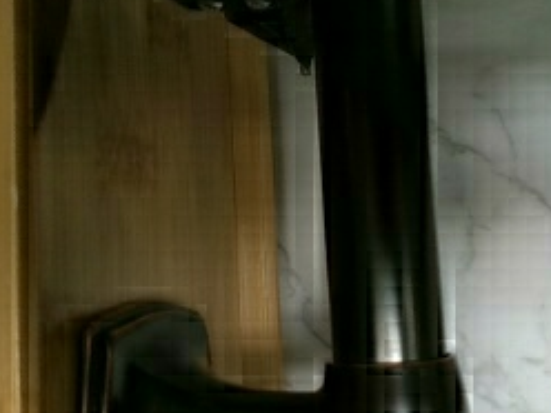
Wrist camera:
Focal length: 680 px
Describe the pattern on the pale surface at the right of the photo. It has thin grey veins running across it, like marble.
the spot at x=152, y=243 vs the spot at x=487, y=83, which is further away The spot at x=487, y=83
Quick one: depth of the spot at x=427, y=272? 122 millimetres
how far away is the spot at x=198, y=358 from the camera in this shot 143 millimetres
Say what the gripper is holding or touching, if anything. The gripper isn't clearly seen holding or touching anything.
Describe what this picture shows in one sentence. A close-up of a dark, glossy metal bar with a curved mount, in front of a wooden surface and a white marble-look surface with grey veins.
